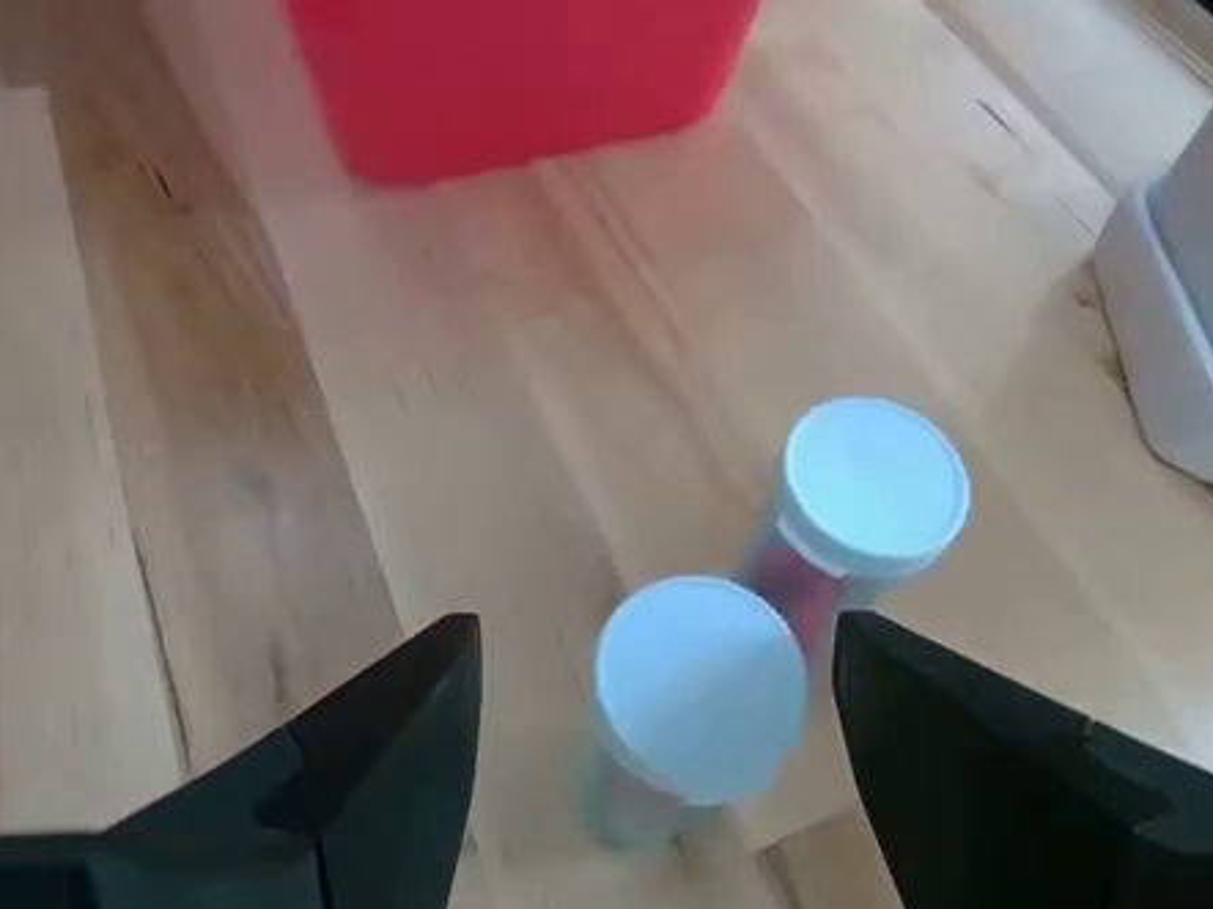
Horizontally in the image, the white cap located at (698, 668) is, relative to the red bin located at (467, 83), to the right.
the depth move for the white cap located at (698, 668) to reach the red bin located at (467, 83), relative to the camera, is farther
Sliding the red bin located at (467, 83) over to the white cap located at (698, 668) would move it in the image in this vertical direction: down.
